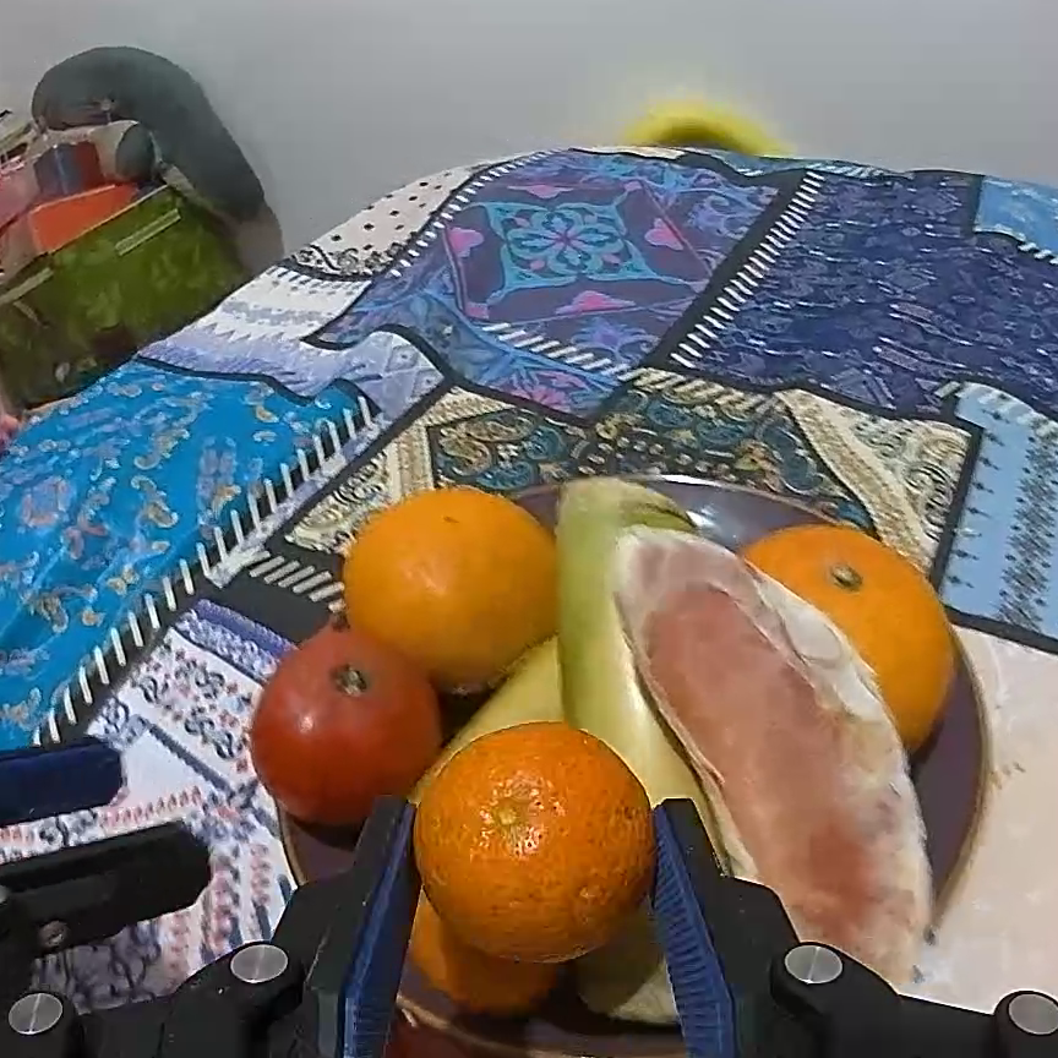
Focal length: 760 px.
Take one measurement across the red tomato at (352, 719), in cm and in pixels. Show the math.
Physical size ≈ 4.8 cm
Endpoints: (263, 783), (423, 669)
Apparent size = √((423 − 263)² + (783 − 669)²) = 196 px
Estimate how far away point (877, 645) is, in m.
0.155
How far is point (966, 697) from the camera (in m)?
0.177
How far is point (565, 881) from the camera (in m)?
0.099
